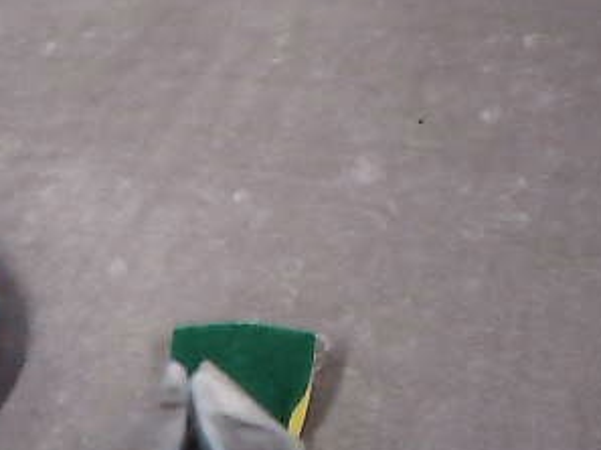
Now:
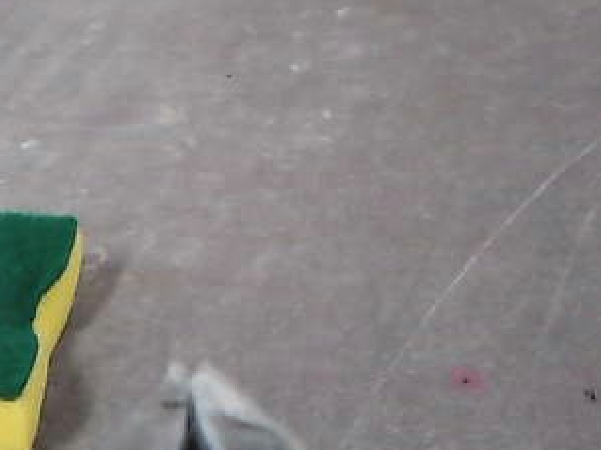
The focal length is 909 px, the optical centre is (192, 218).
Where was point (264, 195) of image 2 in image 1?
[468, 285]
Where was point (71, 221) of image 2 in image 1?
[309, 336]
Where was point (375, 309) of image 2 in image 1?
[581, 434]
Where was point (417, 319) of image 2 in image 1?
out of view
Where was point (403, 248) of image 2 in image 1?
out of view
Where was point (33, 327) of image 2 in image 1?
hidden
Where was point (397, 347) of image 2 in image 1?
out of view
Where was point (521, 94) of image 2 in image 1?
out of view
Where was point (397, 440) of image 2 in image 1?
out of view
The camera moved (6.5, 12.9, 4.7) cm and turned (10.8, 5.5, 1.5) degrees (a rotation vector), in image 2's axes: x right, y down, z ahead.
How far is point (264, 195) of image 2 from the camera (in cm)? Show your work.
Same point in image 1: (468, 285)
Lens distortion: small
With the camera's turn undone = (468, 285) rotated by (-10.8, -5.5, -1.5) degrees = (386, 452)
Disparity in y = 452 - 195 = 257 px
Pixels from centre = 452 - 218 = 234 px
Depth = (focal length * move down - pixels from centre * move ahead) / disparity = (909 * 12.9 - 234 * 4.7) / 257 = (11726.1 - 1099.8) / 257 = 10626.3 / 257 = 41.3 cm
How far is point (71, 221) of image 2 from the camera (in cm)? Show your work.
Same point in image 1: (309, 336)
Lens distortion: small
With the camera's turn undone = (309, 336) rotated by (-10.8, -5.5, -1.5) degrees = (229, 513)
Disparity in y = 513 - 221 = 292 px
Pixels from centre = 513 - 218 = 295 px
Depth = (focal length * move down - pixels from centre * move ahead) / disparity = (909 * 12.9 - 295 * 4.7) / 292 = (11726.1 - 1386.5) / 292 = 10339.6 / 292 = 35.4 cm
